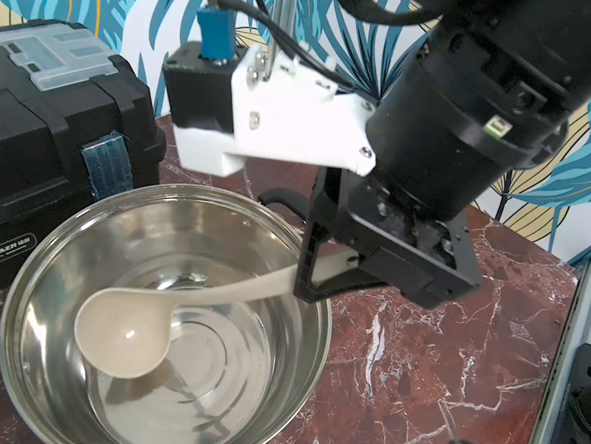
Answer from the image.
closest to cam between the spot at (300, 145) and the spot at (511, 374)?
spot at (300, 145)
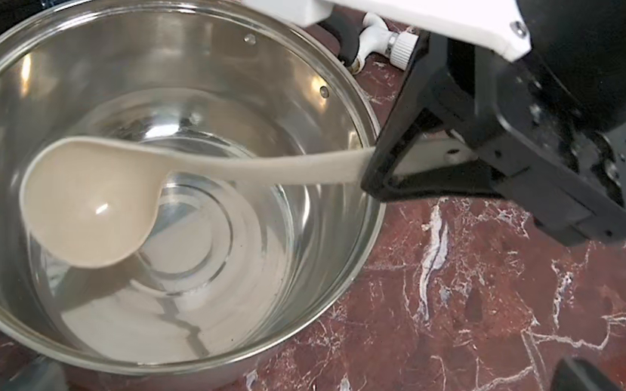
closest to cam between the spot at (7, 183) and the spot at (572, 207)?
spot at (572, 207)
